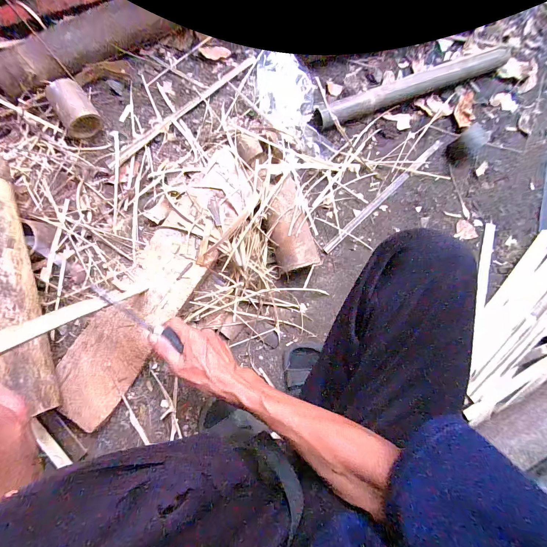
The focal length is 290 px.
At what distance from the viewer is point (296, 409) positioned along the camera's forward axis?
0.355 meters

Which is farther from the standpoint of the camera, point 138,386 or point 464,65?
point 464,65

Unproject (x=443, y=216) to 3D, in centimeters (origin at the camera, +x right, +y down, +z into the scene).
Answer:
(39.5, -13.3, 68.3)

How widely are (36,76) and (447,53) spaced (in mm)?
903

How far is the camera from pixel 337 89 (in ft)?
2.240

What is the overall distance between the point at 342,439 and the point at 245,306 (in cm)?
34.5

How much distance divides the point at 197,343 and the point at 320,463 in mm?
211

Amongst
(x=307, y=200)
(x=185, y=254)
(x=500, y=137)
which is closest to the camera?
(x=185, y=254)

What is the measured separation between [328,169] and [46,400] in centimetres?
66.0

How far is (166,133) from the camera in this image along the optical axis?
2.021 ft

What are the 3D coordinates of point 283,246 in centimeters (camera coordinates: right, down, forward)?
(2.0, -5.3, 56.8)

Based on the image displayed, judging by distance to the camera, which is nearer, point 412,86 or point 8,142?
point 8,142

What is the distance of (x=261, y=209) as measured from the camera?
56.2 centimetres

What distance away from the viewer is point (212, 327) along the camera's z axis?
0.588 metres

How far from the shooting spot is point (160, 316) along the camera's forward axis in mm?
537

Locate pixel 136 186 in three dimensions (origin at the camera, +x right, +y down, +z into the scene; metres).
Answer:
(-0.282, -0.179, 0.603)

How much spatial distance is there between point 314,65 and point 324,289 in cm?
51.5

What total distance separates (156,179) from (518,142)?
848 millimetres

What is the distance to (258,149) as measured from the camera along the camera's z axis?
1.871 ft

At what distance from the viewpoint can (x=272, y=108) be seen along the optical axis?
0.639m

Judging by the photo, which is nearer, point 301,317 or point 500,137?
point 301,317

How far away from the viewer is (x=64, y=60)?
562mm

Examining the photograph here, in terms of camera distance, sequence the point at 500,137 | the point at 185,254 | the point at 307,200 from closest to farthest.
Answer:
the point at 185,254 < the point at 307,200 < the point at 500,137
